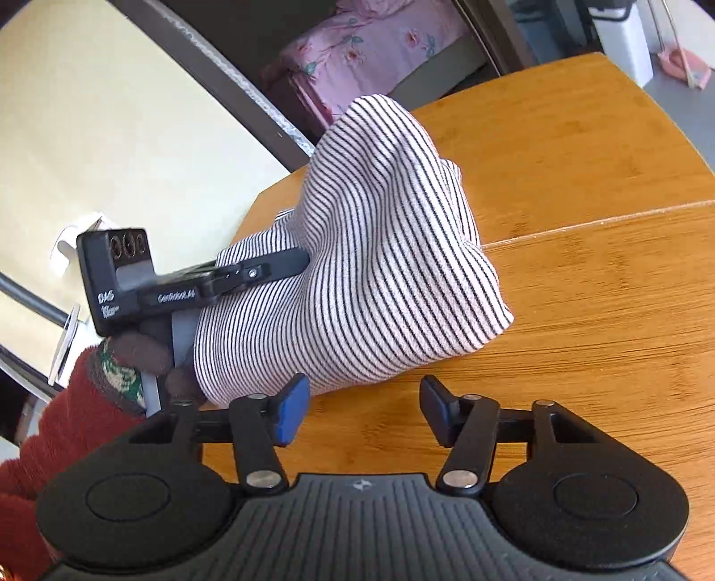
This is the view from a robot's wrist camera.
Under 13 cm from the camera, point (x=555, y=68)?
no
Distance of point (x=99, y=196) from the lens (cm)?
About 46.1 cm from the camera.
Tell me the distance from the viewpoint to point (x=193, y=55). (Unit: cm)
47.7 cm.
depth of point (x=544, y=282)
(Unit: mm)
161 mm, roughly.
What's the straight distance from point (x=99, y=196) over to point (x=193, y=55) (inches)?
Around 13.4 in, point to point.
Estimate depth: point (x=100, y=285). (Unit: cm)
I'd estimate 19.3 cm.
